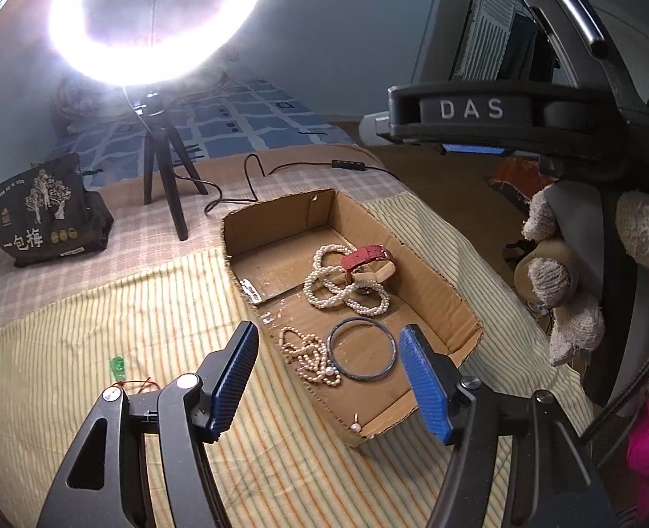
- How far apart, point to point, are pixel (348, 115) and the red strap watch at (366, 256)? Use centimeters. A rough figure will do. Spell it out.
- one hundred eighty centimetres
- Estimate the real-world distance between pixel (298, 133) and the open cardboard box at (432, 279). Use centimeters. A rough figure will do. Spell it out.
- fifty-seven centimetres
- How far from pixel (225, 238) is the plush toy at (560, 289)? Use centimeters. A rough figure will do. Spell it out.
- thirty centimetres
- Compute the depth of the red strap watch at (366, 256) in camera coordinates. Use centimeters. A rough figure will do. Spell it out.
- twenty-eight centimetres
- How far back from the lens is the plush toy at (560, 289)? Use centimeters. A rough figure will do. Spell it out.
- eight centimetres
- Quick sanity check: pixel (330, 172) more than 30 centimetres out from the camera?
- yes
